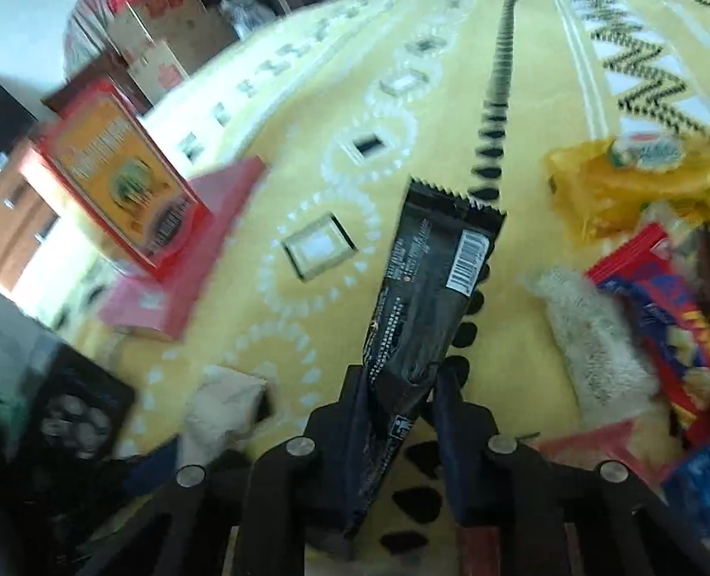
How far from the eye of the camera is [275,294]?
7.90 inches

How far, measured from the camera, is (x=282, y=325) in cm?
18.5

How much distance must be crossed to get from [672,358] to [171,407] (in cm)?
23.6

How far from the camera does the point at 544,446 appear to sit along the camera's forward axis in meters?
0.103

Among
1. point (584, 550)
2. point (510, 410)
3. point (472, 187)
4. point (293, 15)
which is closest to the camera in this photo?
point (584, 550)

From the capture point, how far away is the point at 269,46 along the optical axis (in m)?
0.680

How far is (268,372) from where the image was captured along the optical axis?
171mm

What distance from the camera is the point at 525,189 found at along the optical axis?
0.173 m

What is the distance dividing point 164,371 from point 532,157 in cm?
25.7

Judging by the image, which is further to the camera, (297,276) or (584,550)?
(297,276)

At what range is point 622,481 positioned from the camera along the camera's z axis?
55mm

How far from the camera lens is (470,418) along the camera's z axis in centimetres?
8.7

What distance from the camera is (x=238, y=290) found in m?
0.217

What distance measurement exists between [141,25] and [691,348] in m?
1.820

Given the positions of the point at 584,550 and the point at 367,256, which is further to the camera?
the point at 367,256

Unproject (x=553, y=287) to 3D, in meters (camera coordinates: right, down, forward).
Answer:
(0.076, 0.000, 0.127)

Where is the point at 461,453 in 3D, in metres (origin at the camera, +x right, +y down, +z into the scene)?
(0.023, 0.038, 0.076)

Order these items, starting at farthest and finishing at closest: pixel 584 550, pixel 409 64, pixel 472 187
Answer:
pixel 409 64 > pixel 472 187 > pixel 584 550

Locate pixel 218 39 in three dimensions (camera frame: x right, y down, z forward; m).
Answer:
(-0.688, -1.160, 1.354)

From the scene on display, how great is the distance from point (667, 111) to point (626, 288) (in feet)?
0.562

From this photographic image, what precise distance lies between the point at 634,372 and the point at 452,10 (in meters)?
0.535

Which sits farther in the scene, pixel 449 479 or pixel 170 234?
pixel 170 234

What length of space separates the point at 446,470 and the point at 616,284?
88 mm
